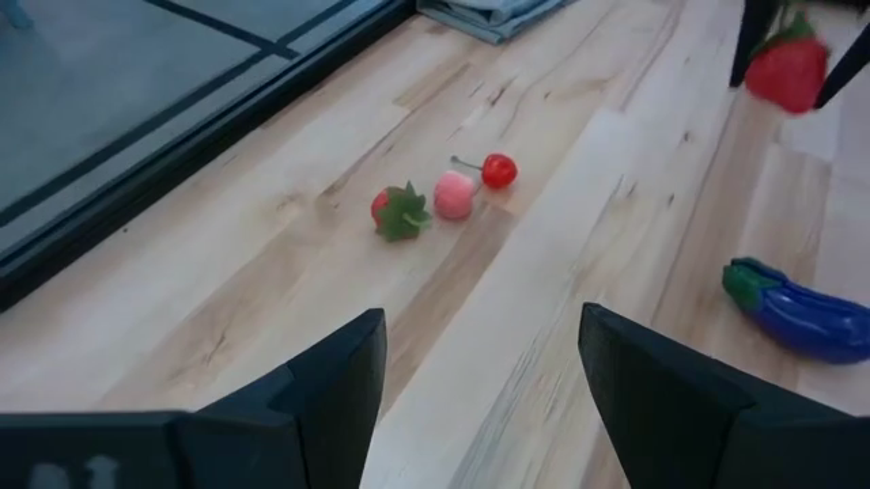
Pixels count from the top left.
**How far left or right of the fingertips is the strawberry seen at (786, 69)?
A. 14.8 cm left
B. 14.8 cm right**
B

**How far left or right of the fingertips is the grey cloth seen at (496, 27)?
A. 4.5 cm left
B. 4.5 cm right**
B

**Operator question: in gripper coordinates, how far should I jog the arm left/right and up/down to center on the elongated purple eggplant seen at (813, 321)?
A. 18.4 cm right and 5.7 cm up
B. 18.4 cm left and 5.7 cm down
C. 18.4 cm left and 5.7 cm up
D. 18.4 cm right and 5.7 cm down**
D

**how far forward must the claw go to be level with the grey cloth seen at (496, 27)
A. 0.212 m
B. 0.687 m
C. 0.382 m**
C

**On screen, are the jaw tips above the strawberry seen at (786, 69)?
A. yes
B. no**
B

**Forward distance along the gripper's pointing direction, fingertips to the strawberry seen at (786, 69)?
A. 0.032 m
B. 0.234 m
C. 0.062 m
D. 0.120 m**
D

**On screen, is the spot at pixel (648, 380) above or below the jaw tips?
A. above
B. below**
B

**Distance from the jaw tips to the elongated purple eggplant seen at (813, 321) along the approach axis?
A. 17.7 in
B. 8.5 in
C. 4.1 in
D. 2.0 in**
C

